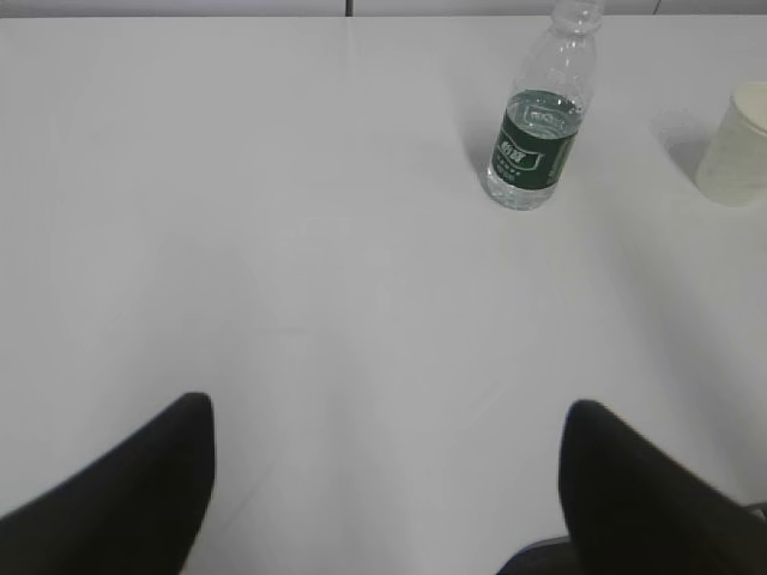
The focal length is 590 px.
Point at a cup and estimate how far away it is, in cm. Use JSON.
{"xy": [731, 179], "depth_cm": 50.3}
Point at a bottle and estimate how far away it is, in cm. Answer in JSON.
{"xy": [549, 101], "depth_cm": 42.3}
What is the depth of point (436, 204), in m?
0.50
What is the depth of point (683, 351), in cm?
42.3
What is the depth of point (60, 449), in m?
0.35
